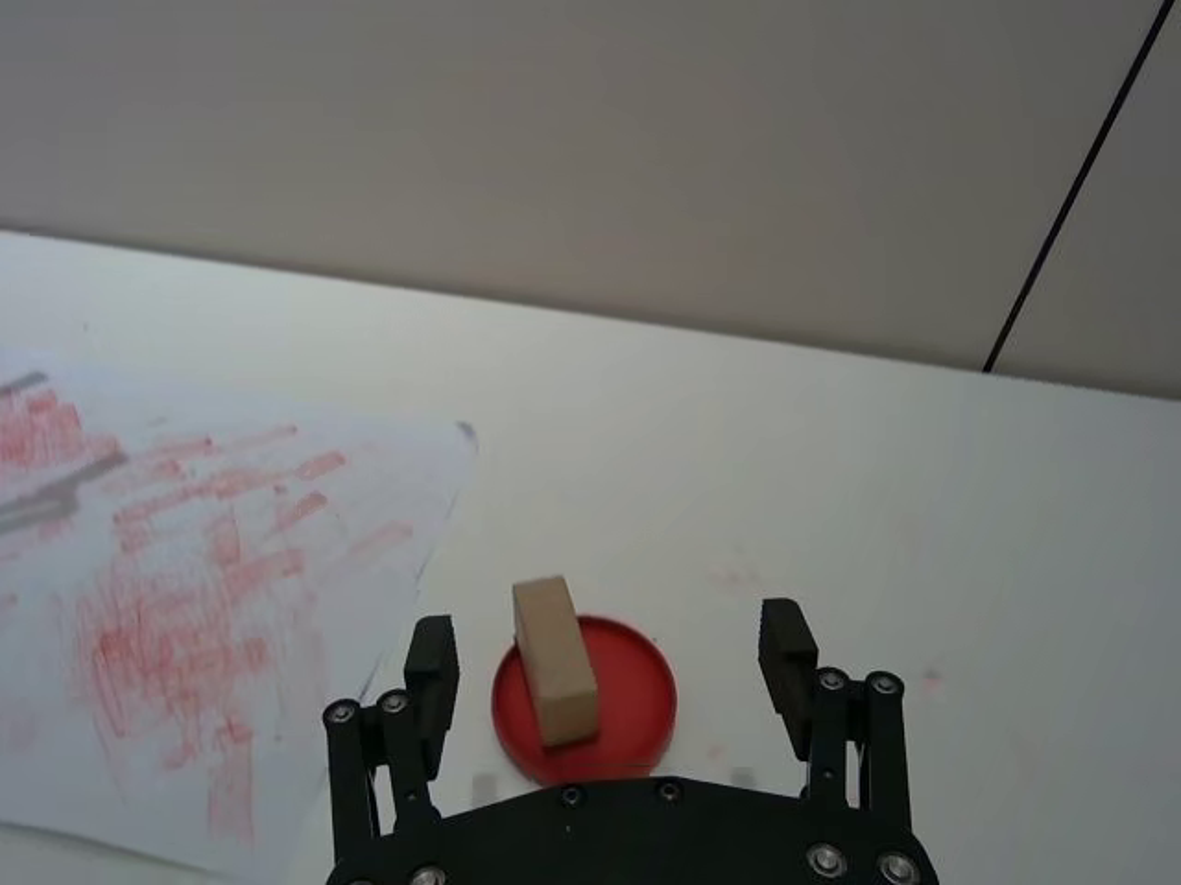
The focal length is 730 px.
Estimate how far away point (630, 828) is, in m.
0.103
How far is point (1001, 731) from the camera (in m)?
0.259
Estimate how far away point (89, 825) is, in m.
0.215
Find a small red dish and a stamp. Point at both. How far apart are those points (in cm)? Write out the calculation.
Small red dish: pixel (639, 716), depth ~ 24.8 cm
Stamp: pixel (554, 657), depth ~ 22.7 cm
Gap in the image plane ~ 3.9 cm
Depth gap = 24.8 - 22.7 = 2.1 cm
Straight-line distance = sqrt(gap in the image plane**2 + depth gap**2) = sqrt(3.9**2 + 2.1**2) = 4.4 cm
